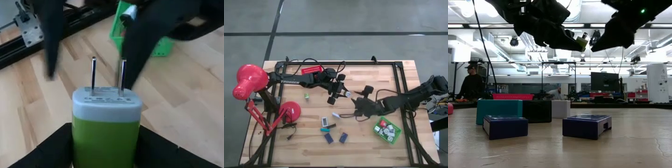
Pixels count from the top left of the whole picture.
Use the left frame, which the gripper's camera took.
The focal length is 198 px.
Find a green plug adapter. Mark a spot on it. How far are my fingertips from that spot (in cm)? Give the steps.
Where the fingertips would meet: at (102, 129), depth ≈ 11.0 cm
Green plug adapter: at (106, 136), depth ≈ 7.9 cm
Forward = object depth − fingertip depth = 7.9 − 11.0 = -3.1 cm
Right of the fingertips ≈ -0.1 cm
Down from the fingertips ≈ -0.2 cm
Total distance = √(forward² + right² + down²) = √((-3.1)² + (-0.1)² + (-0.2)²) = 3.1 cm
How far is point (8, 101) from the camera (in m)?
0.397
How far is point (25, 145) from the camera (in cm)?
32.2
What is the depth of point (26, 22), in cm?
53.5
